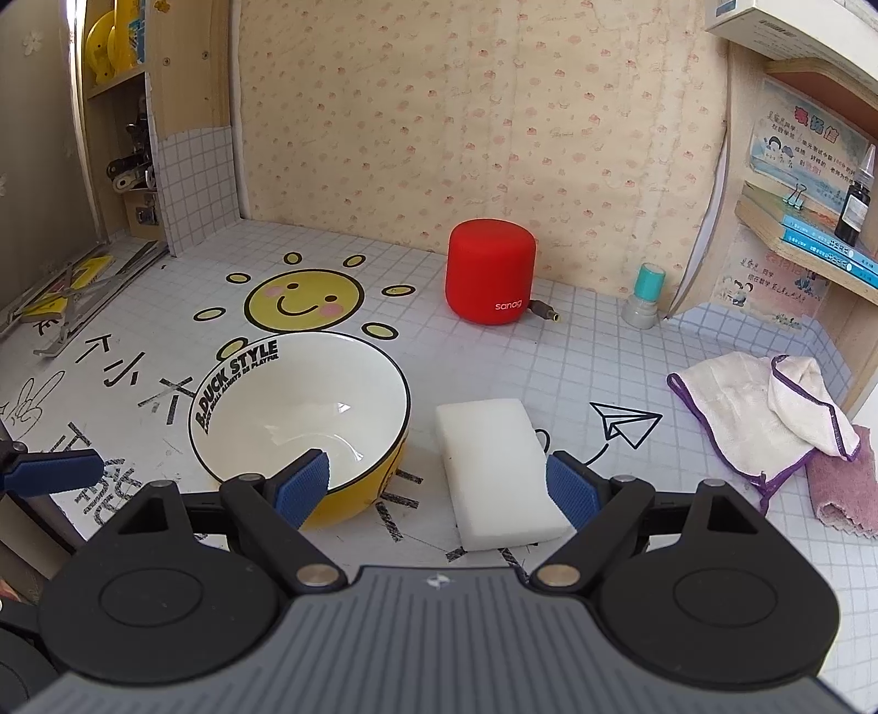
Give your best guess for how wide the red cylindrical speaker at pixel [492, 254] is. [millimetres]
~75 mm
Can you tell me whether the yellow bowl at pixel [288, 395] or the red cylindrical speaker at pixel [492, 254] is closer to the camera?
the yellow bowl
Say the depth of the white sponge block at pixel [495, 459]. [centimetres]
~23.3 cm
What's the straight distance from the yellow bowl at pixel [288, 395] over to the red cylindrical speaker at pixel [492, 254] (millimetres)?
~193 mm
